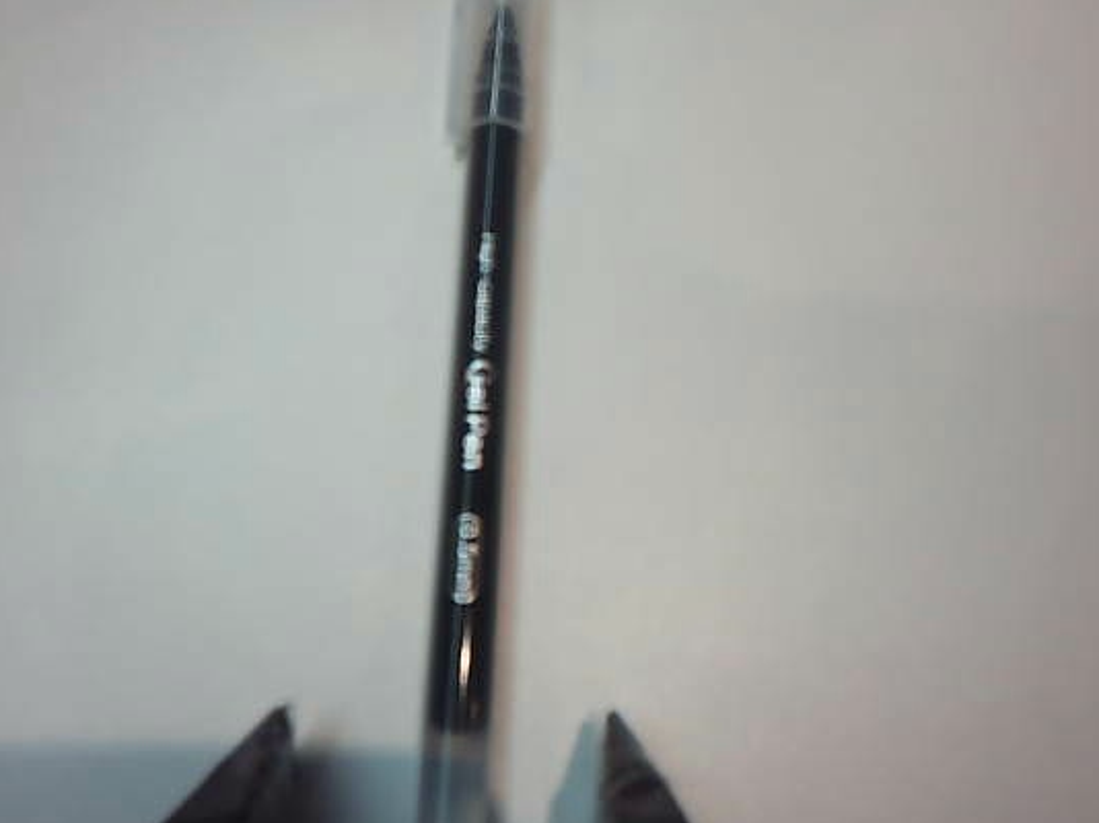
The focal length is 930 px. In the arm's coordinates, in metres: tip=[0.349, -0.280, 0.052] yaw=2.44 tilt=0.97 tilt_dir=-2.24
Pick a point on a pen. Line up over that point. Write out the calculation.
Pen: at (480, 375)
Spot straight below the gripper: (455, 758)
Gap right in the picture ≈ 0.001 m
Gap up in the picture ≈ 0.047 m
Picture right, in the arm's axes = (cos(yaw), sin(yaw)) = (cos(2.44), sin(2.44)) = (-0.764, 0.645)
Picture up, in the arm's axes = (-sin(yaw), cos(yaw)) = (-0.645, -0.764)
Move = gap right · picture right + gap up · picture up = 0.001 · (-0.764, 0.645) + 0.047 · (-0.645, -0.764) = (-0.031, -0.035) m
Target = tip + move = (0.349, -0.280) + (-0.031, -0.035) = (0.318, -0.315) m
Distance to move = √((-0.031)² + (-0.035)²) = 0.047 m
Lined up already (within 0.02 m)? 0.047 ≥ 0.02, so no
